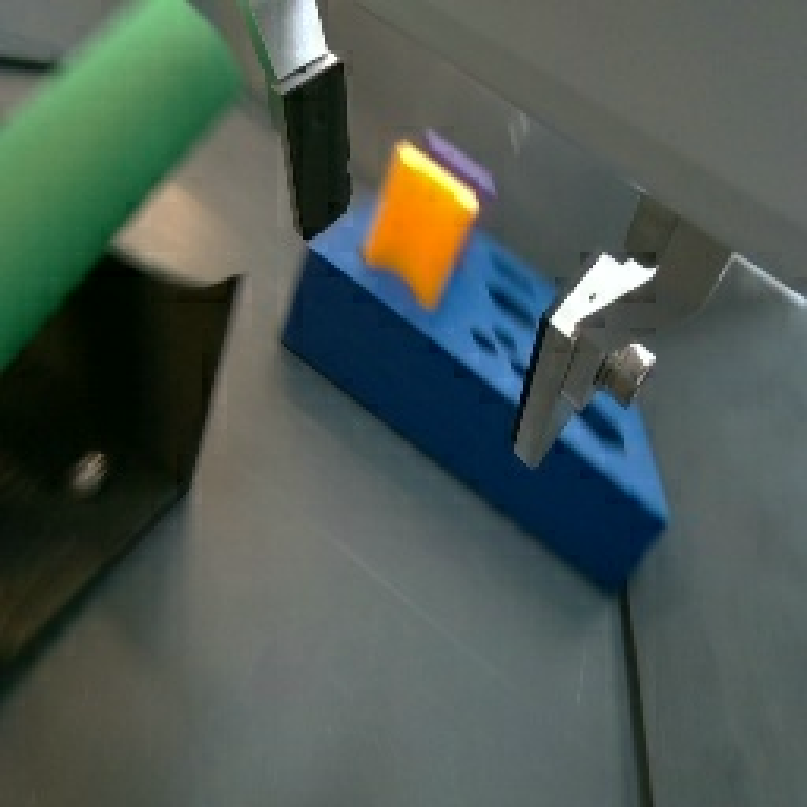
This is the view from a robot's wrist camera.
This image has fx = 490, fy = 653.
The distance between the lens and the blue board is 273 millimetres.
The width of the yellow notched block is 51 millimetres.
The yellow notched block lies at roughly 282 millimetres from the camera.
